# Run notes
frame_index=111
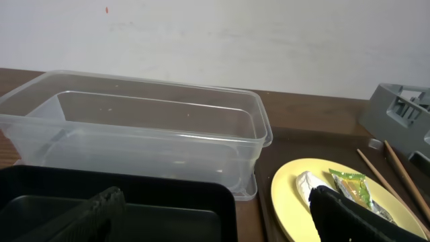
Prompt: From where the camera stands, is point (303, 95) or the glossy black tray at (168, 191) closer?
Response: The glossy black tray at (168, 191)

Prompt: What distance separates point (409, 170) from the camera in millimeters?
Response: 377 millimetres

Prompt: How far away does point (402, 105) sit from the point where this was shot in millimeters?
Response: 433 millimetres

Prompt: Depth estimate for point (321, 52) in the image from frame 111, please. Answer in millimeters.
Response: 577 millimetres

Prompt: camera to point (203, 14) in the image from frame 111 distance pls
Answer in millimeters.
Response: 512 millimetres

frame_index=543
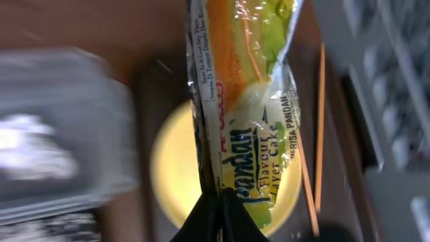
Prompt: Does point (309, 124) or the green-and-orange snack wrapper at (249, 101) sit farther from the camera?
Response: Point (309, 124)

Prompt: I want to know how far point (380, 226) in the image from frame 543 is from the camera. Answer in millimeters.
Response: 300 millimetres

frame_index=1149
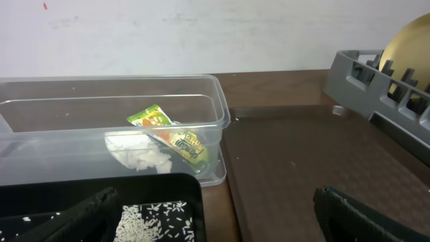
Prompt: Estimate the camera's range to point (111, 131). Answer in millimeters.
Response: 222 millimetres

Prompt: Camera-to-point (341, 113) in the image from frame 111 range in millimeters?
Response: 559 millimetres

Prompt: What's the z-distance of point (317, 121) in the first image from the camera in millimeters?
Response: 512 millimetres

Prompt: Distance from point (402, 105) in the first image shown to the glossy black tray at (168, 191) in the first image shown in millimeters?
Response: 478 millimetres

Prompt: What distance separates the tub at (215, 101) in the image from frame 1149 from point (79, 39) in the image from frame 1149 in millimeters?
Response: 401 millimetres

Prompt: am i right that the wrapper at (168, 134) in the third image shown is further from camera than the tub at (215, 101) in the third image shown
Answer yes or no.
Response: No

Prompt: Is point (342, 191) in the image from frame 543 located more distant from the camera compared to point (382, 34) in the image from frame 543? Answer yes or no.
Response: Yes

